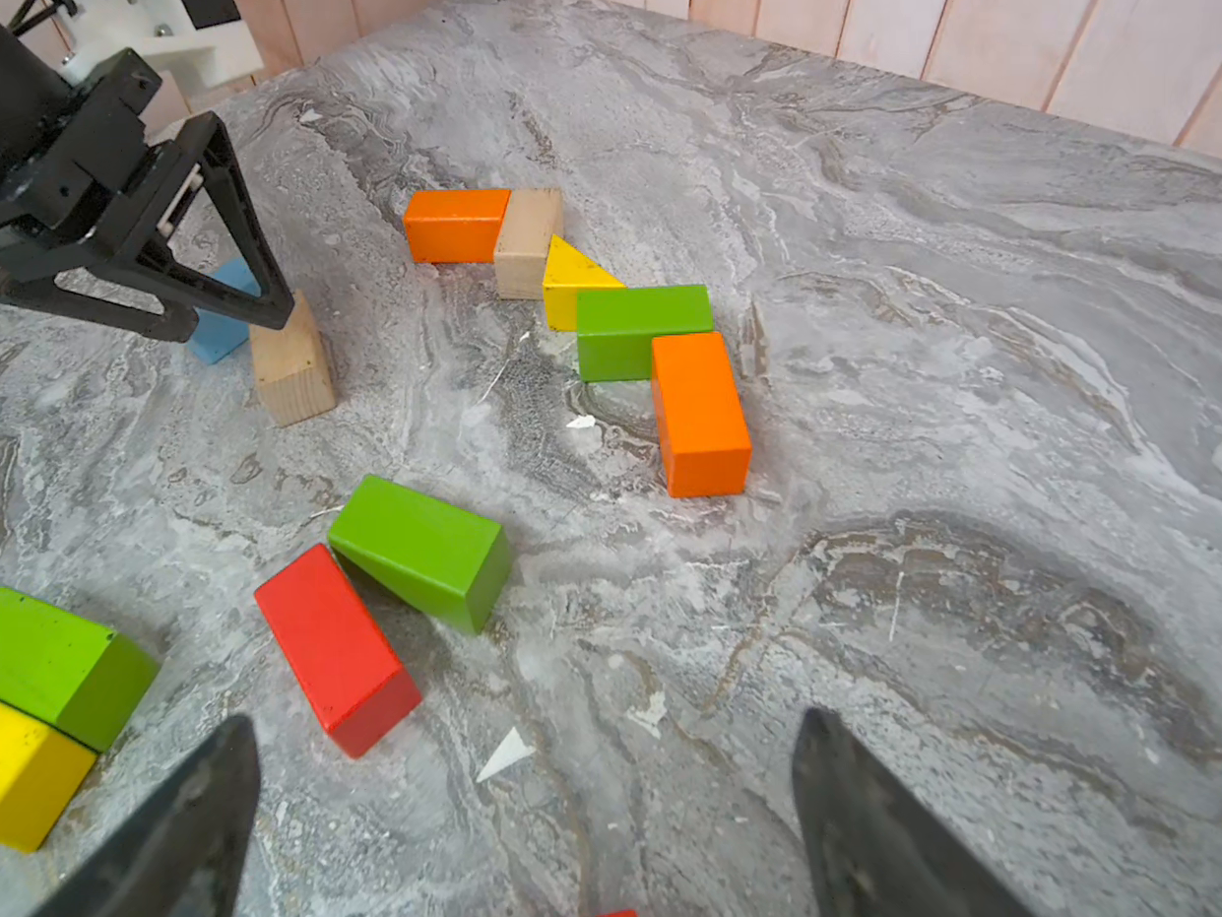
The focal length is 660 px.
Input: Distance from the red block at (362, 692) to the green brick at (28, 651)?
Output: That's roughly 12.2 centimeters.
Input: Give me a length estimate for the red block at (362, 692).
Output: Around 6.2 centimeters, longest side.
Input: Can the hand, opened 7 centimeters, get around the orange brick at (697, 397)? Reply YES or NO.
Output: YES
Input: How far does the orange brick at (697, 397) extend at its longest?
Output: Looks like 6.4 centimeters.
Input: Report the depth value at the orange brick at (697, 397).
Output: 26.4 centimeters from the camera.
